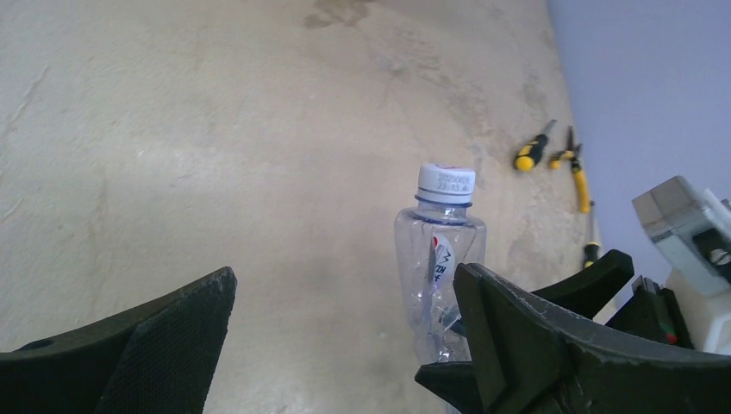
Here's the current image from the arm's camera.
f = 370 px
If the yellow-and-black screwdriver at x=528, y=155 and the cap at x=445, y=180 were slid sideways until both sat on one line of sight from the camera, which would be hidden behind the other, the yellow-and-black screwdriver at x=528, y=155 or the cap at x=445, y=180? the yellow-and-black screwdriver
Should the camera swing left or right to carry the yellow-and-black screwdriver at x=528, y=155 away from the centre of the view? left
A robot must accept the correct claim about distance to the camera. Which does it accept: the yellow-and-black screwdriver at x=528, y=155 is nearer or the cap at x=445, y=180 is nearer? the cap is nearer
